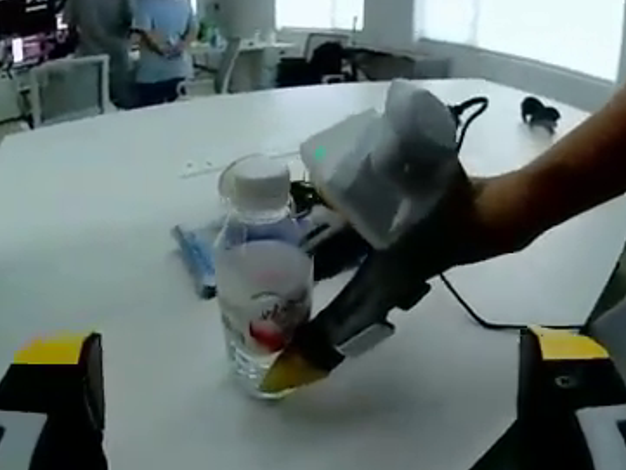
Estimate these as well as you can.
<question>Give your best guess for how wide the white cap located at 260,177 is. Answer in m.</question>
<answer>0.029 meters or so.</answer>
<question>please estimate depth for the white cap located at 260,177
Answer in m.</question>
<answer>The camera is 0.181 meters from the white cap located at 260,177.</answer>
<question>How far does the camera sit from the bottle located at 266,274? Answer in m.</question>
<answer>I'd say 0.195 meters.</answer>
